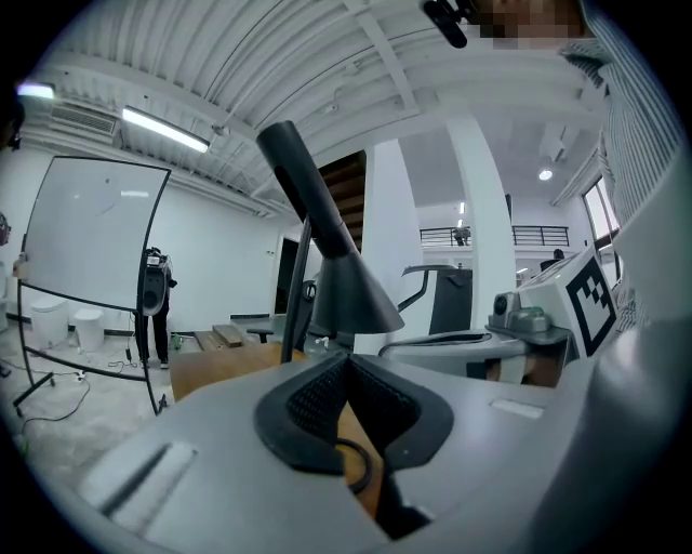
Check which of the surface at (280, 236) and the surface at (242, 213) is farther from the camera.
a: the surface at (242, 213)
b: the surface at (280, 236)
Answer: b
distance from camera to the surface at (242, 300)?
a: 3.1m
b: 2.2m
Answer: a
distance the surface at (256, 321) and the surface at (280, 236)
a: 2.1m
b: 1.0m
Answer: a
